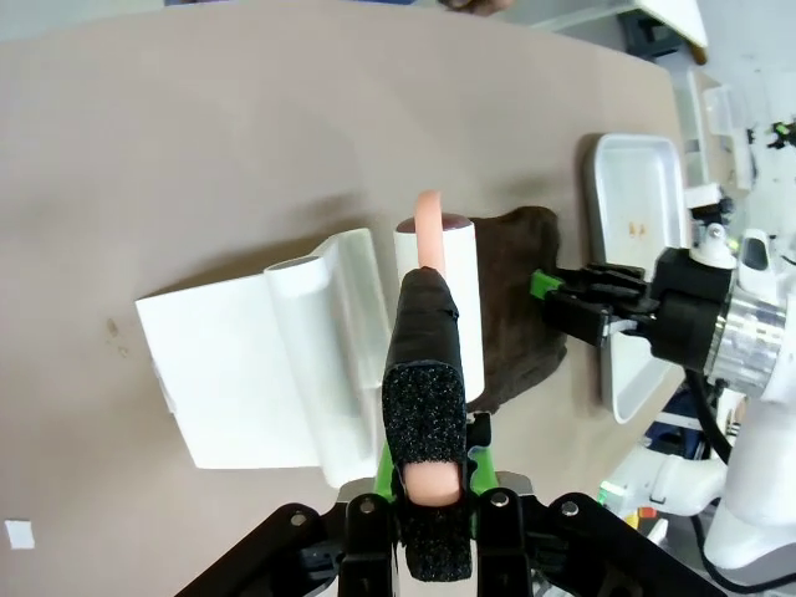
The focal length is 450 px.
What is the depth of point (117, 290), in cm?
20.3
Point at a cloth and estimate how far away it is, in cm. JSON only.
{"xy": [518, 241], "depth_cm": 38.0}
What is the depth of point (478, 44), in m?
0.343
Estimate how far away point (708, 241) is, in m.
0.283
